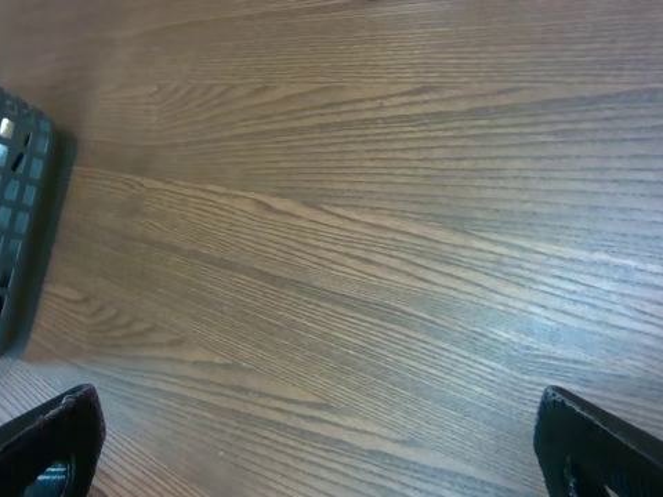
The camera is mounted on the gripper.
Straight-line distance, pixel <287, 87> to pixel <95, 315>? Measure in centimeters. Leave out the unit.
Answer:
35.5
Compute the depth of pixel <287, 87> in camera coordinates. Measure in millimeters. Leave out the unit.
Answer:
468
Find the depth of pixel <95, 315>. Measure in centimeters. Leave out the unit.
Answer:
53.5
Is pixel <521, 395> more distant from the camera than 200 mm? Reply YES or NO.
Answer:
YES
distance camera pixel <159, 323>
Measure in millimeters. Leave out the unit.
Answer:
482
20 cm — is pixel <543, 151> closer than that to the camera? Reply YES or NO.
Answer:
NO
